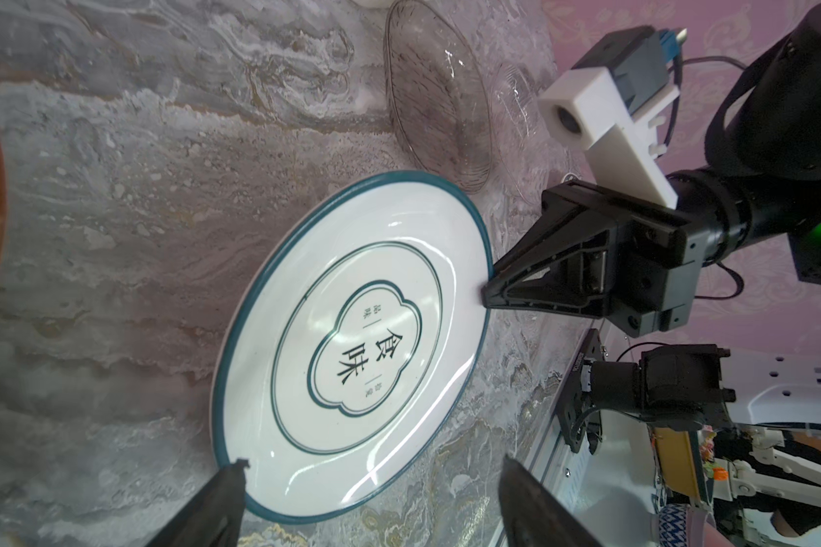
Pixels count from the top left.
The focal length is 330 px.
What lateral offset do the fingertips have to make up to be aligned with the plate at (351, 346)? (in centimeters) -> left 0.8
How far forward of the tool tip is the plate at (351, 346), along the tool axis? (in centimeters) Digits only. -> 7.0
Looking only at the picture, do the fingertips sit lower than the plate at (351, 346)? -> yes
